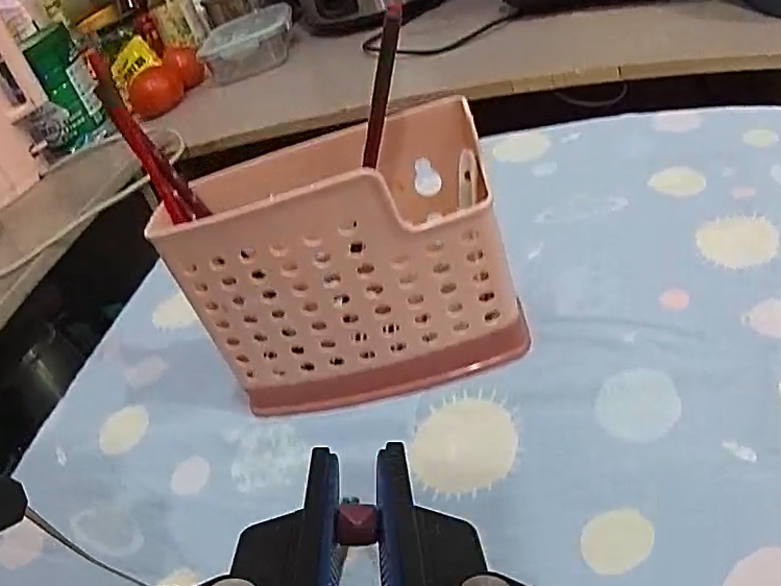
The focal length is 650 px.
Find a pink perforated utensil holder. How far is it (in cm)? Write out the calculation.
Location: (335, 279)
Edge pixels: (198, 316), (495, 223)
Size in pixels = √((495 − 198)² + (316 − 223)²) = 311 px
Physical size ≈ 17.8 cm
Depth = focal length × physical size ÷ size in pixels = 650 × 17.8 ÷ 311 = 37.2 cm
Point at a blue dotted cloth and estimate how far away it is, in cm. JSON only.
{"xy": [752, 430], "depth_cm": 28.0}
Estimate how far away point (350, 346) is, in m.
0.375
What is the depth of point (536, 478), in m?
0.311
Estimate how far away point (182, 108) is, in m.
0.935
